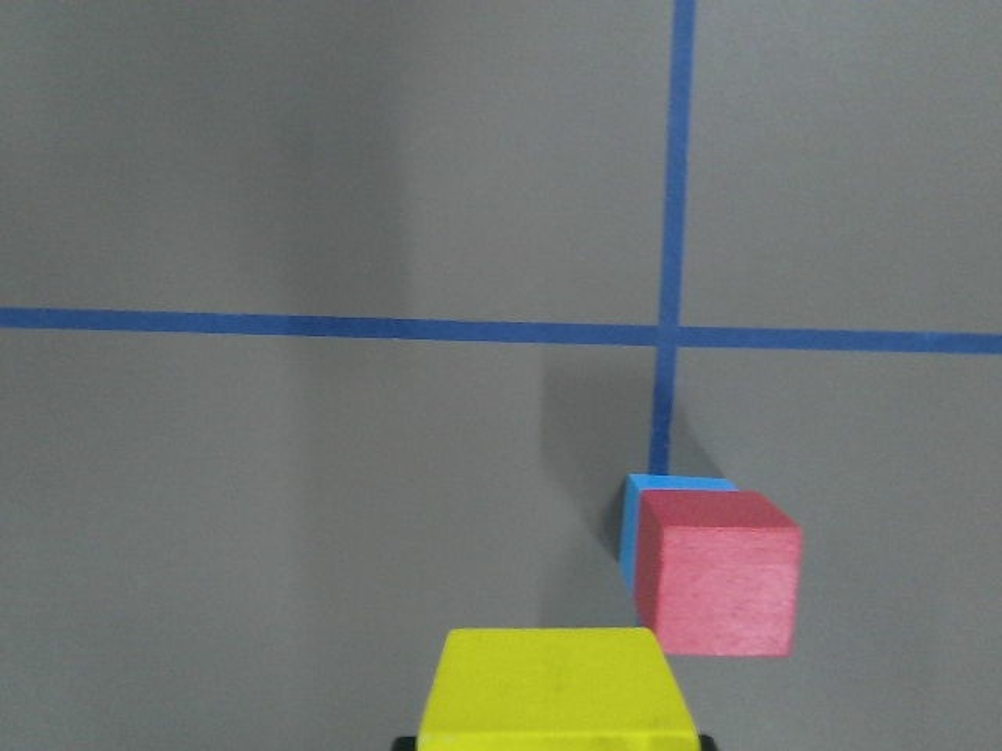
If the robot picked up the red block at [717, 554], it would carry it to the yellow block at [517, 689] by moving it to the left in the frame.
The blue block at [637, 484] is the target; the vertical direction the yellow block at [517, 689] needs to travel in the image is up.
Along the camera's depth axis, the yellow block at [517, 689] relative to the red block at [717, 554] is closer.
toward the yellow block at [517, 689], the camera-relative depth direction for the blue block at [637, 484]: closer
